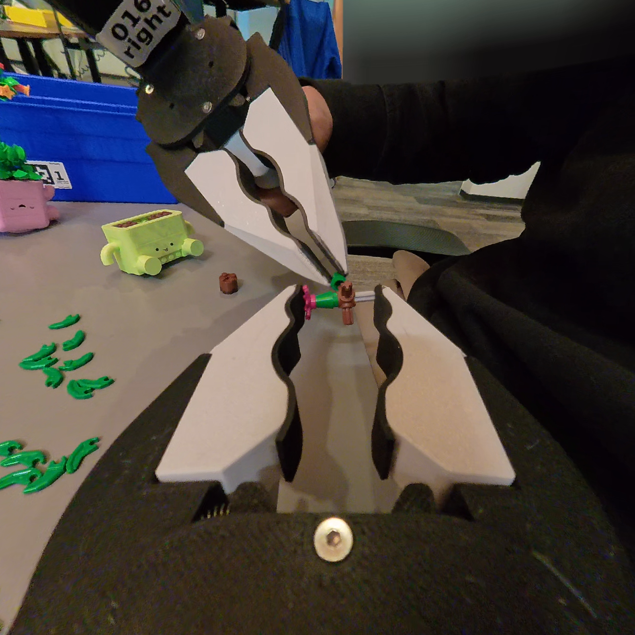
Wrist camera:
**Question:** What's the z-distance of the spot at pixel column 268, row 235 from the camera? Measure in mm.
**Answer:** 161 millimetres

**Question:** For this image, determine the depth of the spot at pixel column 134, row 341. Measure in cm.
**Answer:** 24.8 centimetres

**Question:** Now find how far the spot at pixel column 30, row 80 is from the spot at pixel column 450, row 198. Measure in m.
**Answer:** 2.994 metres

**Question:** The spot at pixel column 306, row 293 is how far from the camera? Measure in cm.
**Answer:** 14.3 centimetres

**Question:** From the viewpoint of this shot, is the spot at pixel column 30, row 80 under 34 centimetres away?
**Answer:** No

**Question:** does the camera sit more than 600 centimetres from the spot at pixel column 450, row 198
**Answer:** No

